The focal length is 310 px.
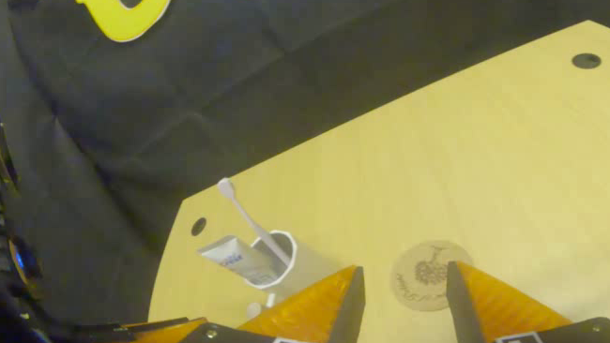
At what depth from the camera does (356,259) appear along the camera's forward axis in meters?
0.351

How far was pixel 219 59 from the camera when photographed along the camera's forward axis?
2.096 feet

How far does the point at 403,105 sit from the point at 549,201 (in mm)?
365

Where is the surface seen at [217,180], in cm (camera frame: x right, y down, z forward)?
(-26.8, 3.1, 91.1)

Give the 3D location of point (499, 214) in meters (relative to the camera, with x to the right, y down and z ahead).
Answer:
(0.199, 0.053, 0.272)

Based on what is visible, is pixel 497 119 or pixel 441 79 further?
pixel 441 79

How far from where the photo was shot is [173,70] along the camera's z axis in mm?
671

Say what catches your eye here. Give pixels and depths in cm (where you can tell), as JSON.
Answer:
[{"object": "toothbrush", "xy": [245, 219]}, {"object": "coaster", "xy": [430, 274], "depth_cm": 27.6}, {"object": "cup", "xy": [277, 259]}]

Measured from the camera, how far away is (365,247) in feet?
1.168

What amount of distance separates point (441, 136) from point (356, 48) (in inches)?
11.60

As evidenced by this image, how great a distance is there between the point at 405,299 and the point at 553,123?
12.21 inches

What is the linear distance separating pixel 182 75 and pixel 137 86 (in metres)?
0.162

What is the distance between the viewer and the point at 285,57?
0.617m

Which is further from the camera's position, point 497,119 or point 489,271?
point 497,119

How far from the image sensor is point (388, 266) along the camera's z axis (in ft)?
1.033

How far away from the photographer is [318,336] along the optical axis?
90mm

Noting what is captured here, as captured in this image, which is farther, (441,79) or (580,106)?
(441,79)

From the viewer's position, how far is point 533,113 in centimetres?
33.2
